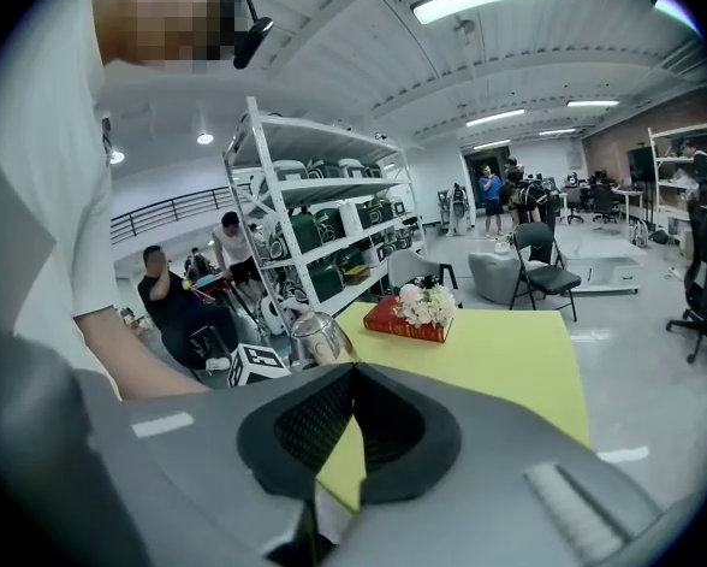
Q1. How much more distant from the viewpoint is point (279, 346) than point (386, 322) in metres? No need to be exact.
A1. by 1.05 m

Q2. How much more distant from the viewpoint is point (390, 313) than point (349, 354) in metres? No need to be exact.
A2. by 0.21 m

Q3. How much more distant from the viewpoint is point (318, 266) than point (321, 347) in metres? No need to be exact.
A3. by 0.93 m

Q4. Please give distance of point (349, 354) from point (433, 119). (Unit: metres) No need to be exact.
A4. It comes to 4.87 m.

Q5. Give the depth of point (433, 119) relative to the camera. (Unit: metres) No need to be exact.
A5. Around 2.95 m.

